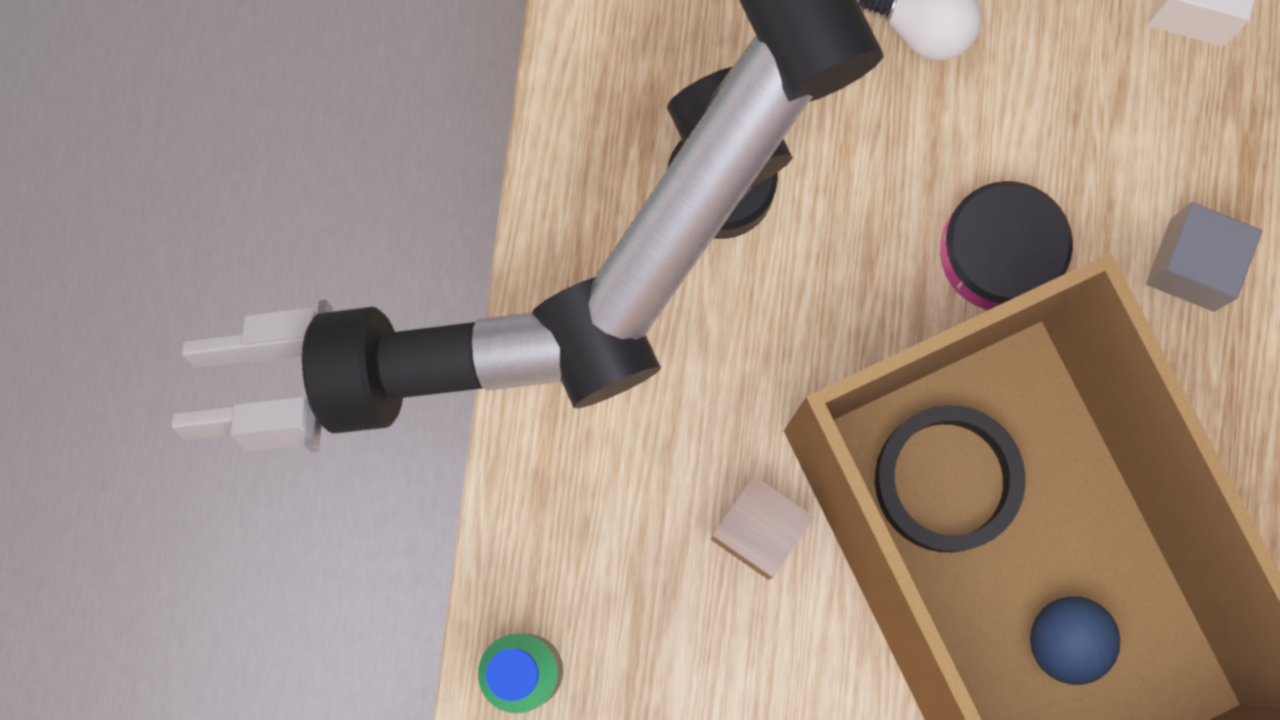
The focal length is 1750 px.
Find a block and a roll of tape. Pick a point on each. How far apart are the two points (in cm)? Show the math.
Block: at (762, 528), depth ≈ 112.7 cm
Roll of tape: at (1002, 453), depth ≈ 115.9 cm
Offset across the image ≈ 16.8 cm
Depth offset = 115.9 - 112.7 = 3.2 cm
Total distance = sqrt(offset across the image^2 + depth offset^2) = sqrt(16.8^2 + 3.2^2) = 17.1 cm
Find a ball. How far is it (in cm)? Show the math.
Location: (1075, 640)
Edges: (1043, 608), (1106, 672)
Size in the image = sqrt((1106 - 1043)^2 + (672 - 608)^2) = 90 px
Real size ≈ 5.5 cm
Depth = focal length * real size / size in the image = 1750 * 5.5 / 90 = 106.9 cm
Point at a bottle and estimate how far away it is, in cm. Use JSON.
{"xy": [520, 672], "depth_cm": 102.2}
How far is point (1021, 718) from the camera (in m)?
1.152
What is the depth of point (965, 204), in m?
1.174
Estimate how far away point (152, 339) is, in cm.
192.8
